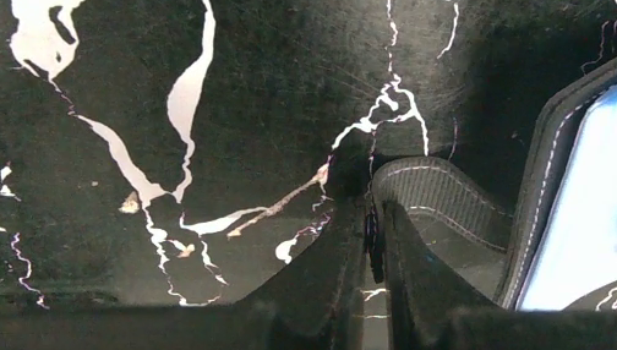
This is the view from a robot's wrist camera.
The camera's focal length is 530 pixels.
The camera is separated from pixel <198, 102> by 119 millimetres.
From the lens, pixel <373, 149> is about 134 millimetres away.
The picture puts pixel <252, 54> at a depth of 111 millimetres.
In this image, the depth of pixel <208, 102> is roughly 119 millimetres.
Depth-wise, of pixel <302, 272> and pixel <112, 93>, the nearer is pixel <302, 272>.
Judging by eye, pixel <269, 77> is 116 millimetres from the camera.
